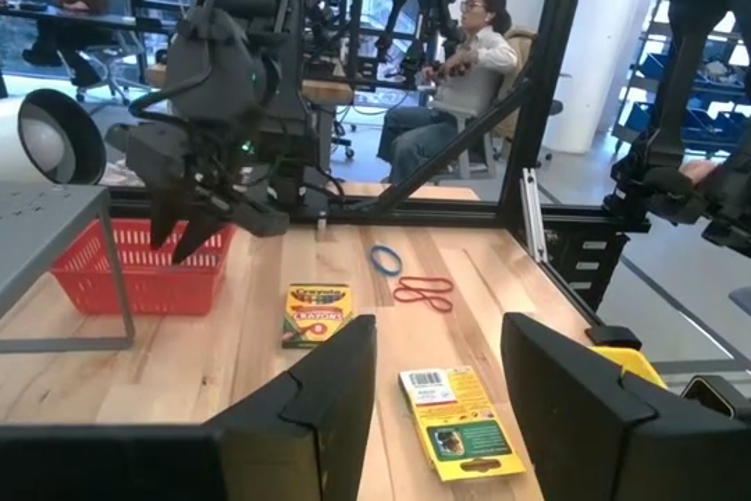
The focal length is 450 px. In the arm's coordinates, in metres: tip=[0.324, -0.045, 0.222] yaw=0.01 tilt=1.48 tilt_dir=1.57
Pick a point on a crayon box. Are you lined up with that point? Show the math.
Crayon box: pixel (463, 420)
Spot straight below the gripper: below the image
Offset right in the image ≈ 0.062 m
Offset up in the image ≈ 0.187 m
Image right, in the arm's axes = (cos(yaw), sin(yaw)) = (cos(0.01), sin(0.01)) = (1.000, 0.010)
Image up, in the arm's axes = (-sin(yaw), cos(yaw)) = (-0.010, 1.000)
Move = offset right · image right + offset up · image up = 0.062 · (1.000, 0.010) + 0.187 · (-0.010, 1.000) = (0.060, 0.188) m
Goal = tip + move = (0.324, -0.045) + (0.060, 0.188) = (0.384, 0.143) m
Distance to move = √(0.060² + 0.188²) = 0.197 m
Lined up (within 0.02 m)? 0.197 ≥ 0.02, so no
